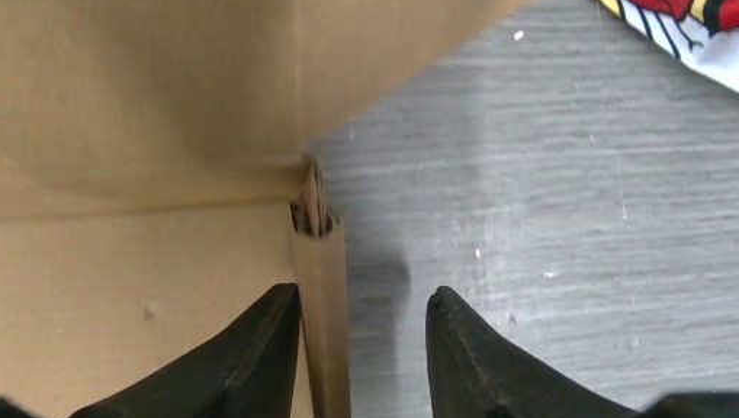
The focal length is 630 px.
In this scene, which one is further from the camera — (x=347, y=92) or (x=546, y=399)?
(x=347, y=92)

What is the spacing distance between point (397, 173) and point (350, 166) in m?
0.012

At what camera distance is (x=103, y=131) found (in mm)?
145

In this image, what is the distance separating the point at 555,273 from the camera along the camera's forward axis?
173mm

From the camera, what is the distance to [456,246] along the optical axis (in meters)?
0.168

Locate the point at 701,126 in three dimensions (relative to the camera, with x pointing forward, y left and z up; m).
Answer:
(0.174, -0.093, 0.023)

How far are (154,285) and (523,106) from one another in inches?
4.16

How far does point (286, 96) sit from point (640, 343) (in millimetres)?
121

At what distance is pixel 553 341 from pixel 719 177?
0.066m

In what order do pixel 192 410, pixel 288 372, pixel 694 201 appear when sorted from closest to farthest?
pixel 192 410
pixel 288 372
pixel 694 201

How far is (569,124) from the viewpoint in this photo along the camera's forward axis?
0.169 m

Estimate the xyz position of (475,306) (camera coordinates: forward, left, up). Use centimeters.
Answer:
(17.0, -2.9, -2.7)

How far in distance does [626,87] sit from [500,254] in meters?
0.057

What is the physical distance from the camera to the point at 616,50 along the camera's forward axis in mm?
168

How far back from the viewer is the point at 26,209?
0.151 metres

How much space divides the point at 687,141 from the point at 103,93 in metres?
0.152

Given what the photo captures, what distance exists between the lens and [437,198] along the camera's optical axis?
16.6cm

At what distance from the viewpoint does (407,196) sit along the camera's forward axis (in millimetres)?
164

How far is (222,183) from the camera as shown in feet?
0.511

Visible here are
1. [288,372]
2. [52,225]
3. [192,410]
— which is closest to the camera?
[192,410]

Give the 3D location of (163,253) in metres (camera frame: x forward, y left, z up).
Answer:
(0.157, 0.051, -0.011)

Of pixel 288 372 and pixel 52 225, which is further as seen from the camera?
pixel 52 225

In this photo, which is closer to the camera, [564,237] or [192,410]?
[192,410]
